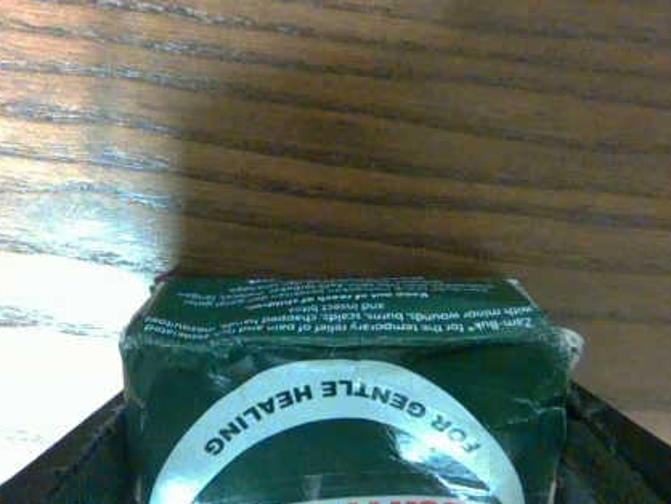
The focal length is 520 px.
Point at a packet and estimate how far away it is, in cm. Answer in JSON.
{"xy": [349, 395], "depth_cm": 6.8}
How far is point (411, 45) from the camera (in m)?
0.09
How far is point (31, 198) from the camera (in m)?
0.09
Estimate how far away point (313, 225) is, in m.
0.09
